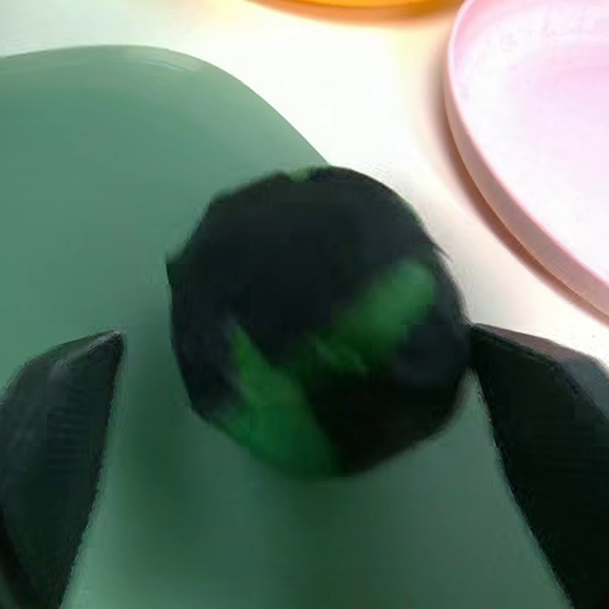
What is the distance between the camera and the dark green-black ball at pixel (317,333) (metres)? 0.080 m
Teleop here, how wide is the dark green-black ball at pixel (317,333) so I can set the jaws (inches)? 2.0 in
